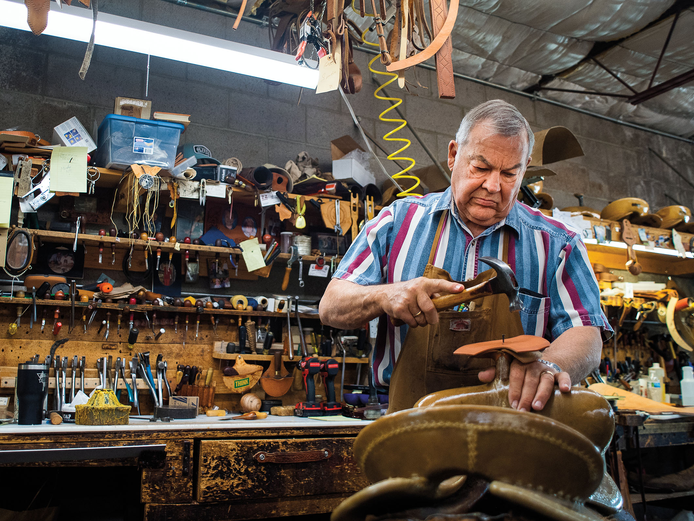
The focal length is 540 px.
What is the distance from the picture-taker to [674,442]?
115 inches

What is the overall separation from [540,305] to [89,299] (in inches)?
92.4

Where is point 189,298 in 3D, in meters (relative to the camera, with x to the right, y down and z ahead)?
(-0.88, 0.21, 3.03)

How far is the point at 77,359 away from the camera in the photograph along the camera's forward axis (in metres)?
2.81

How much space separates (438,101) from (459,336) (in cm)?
352

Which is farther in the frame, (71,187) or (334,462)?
(71,187)

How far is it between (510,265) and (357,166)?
2.31 meters

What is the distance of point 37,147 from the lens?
106 inches

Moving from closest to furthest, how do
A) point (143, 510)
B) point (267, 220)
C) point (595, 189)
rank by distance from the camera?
point (143, 510)
point (267, 220)
point (595, 189)

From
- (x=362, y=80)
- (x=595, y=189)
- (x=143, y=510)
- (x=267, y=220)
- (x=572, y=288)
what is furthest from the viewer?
(x=595, y=189)

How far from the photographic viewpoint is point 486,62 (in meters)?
4.30

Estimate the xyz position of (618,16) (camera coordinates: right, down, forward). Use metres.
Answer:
(1.70, -1.53, 3.48)

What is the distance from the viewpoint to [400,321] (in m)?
1.10

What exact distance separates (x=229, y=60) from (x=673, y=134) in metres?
4.98

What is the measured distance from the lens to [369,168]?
11.9 ft

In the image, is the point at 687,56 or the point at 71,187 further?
the point at 687,56

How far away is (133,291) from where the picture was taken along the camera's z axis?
9.39ft

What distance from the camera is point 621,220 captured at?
4362 millimetres

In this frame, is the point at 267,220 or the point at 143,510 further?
the point at 267,220

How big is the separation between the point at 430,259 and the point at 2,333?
246 centimetres

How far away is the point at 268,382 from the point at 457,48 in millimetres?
2730

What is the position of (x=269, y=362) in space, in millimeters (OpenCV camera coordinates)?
(-468, 615, 3257)

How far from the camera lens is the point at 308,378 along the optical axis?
9.89ft
